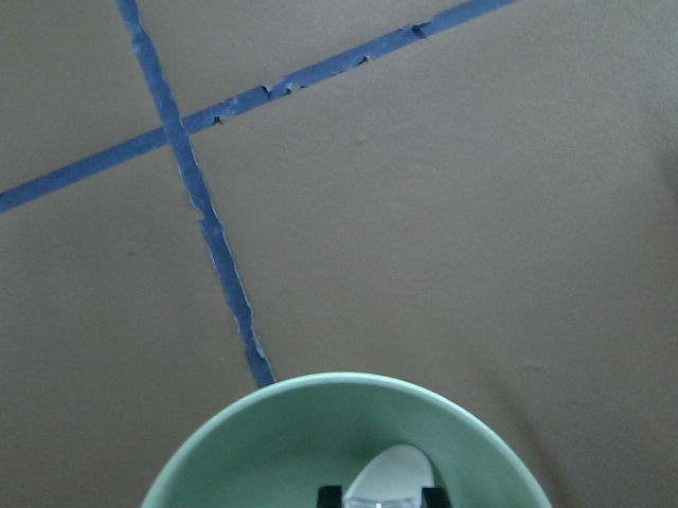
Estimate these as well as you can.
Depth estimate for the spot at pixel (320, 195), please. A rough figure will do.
It's roughly 23 centimetres from the lens.
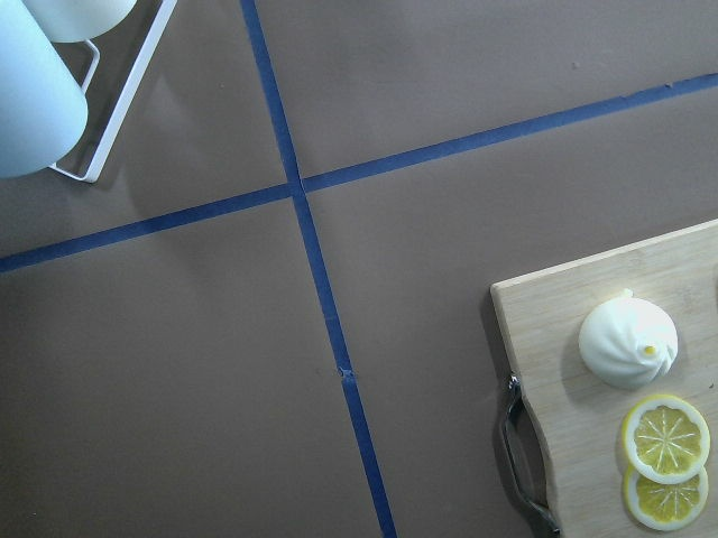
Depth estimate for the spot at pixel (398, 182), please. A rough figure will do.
It's roughly 36 centimetres from the lens.
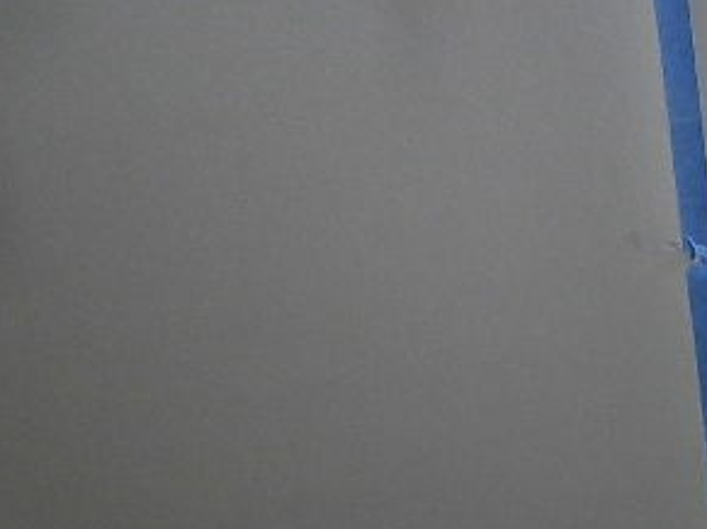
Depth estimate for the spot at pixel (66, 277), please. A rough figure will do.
It's roughly 35 centimetres from the lens.
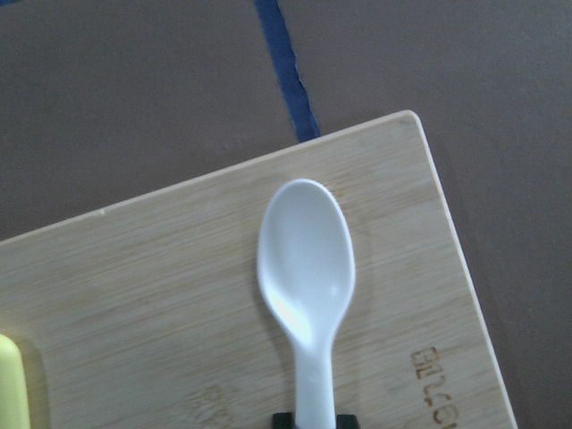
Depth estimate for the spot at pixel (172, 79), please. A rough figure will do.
It's roughly 16 centimetres from the lens.
